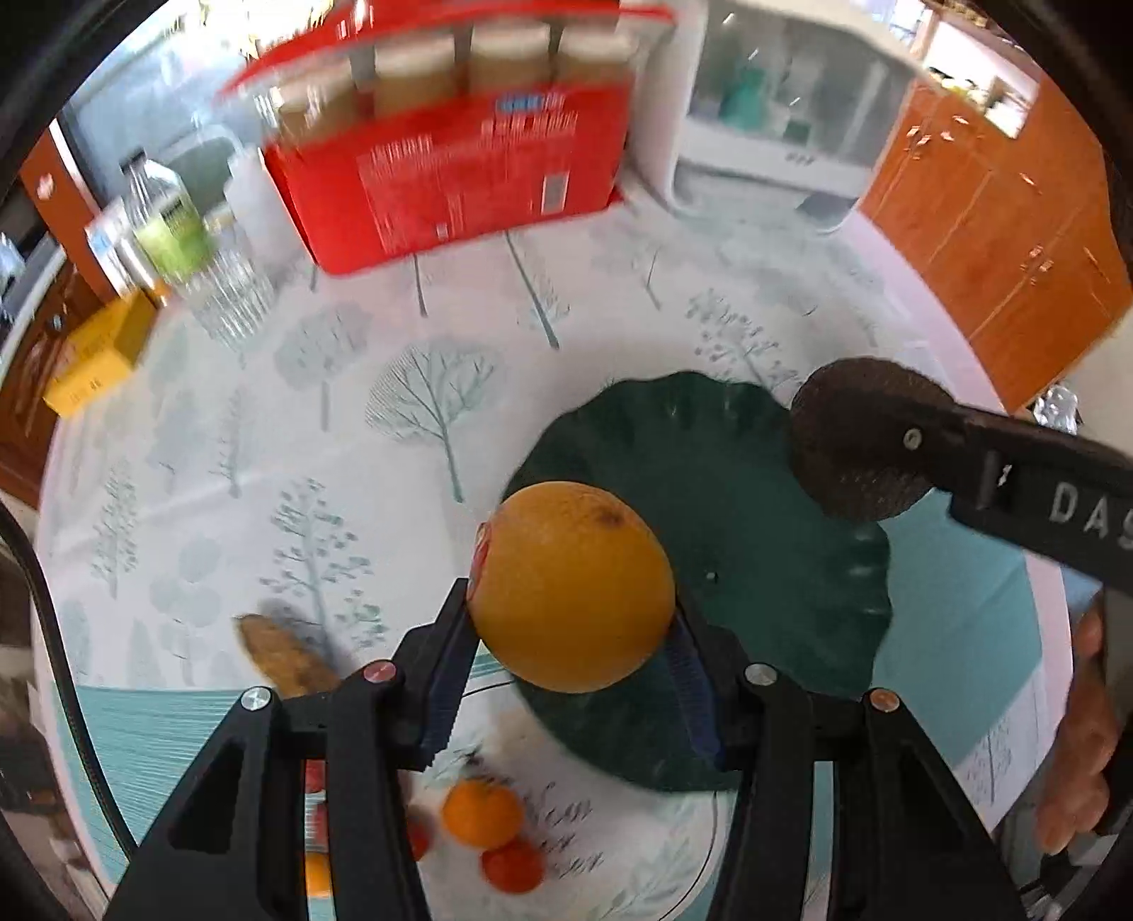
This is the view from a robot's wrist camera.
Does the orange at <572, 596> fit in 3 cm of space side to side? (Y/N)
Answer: N
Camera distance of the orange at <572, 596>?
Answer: 8.7 cm
